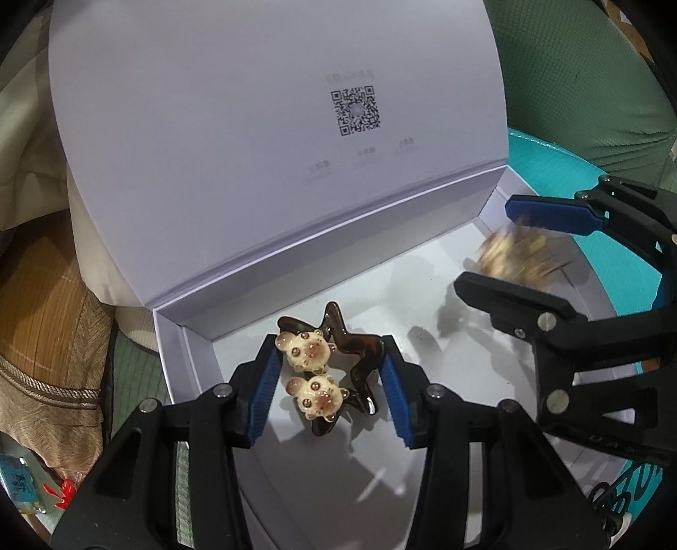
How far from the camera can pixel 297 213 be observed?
0.320 ft

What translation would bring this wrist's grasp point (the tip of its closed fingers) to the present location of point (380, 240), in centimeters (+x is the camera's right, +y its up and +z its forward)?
(2.6, 5.1, 0.4)

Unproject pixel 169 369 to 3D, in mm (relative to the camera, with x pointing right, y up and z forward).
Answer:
(-63, -38, 82)

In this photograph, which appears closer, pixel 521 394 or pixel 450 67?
pixel 450 67

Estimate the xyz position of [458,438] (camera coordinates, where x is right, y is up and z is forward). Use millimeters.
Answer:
(34, -44, 52)

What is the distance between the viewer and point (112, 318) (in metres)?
0.133

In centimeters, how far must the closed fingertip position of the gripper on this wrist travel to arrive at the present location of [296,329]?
2.9

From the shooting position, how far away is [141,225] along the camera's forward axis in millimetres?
75

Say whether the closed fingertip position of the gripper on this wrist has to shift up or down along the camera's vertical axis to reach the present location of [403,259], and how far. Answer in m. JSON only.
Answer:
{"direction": "up", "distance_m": 0.042}

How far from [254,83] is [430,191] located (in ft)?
0.305

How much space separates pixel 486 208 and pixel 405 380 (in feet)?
0.487

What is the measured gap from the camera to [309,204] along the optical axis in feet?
0.321

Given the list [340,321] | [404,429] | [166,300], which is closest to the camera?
[404,429]

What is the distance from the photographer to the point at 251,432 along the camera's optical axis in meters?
0.063

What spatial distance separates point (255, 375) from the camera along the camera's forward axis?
0.267 feet

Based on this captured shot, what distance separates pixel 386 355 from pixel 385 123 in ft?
0.313

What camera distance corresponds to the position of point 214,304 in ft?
0.357

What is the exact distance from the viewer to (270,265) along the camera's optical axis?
107 millimetres

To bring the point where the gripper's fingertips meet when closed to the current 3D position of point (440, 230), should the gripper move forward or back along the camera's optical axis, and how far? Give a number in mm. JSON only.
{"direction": "forward", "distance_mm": 32}

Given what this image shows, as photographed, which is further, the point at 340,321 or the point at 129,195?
the point at 340,321

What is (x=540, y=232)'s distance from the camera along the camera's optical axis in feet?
0.313

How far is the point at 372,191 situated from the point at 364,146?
0.066 ft

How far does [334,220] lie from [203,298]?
2.56 inches

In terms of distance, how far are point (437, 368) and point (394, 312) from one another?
41 millimetres

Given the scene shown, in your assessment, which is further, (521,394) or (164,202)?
(521,394)

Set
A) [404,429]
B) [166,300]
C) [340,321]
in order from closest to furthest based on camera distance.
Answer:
1. [404,429]
2. [166,300]
3. [340,321]

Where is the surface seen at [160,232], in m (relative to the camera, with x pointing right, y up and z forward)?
(-0.062, 0.014, 0.079)
